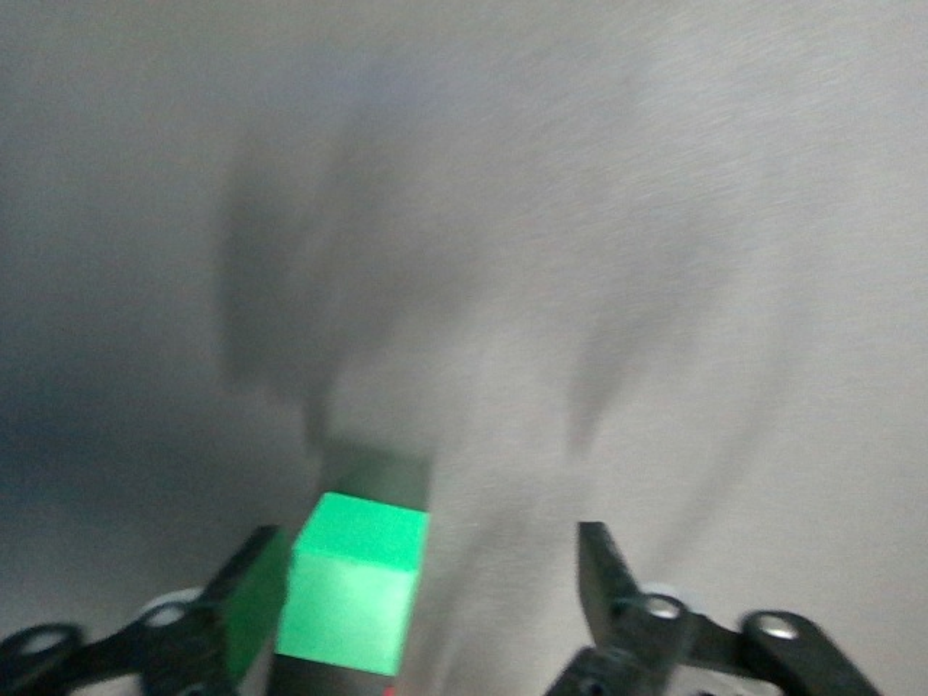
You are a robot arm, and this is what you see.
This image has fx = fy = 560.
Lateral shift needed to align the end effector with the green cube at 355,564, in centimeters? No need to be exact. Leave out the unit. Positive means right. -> -2
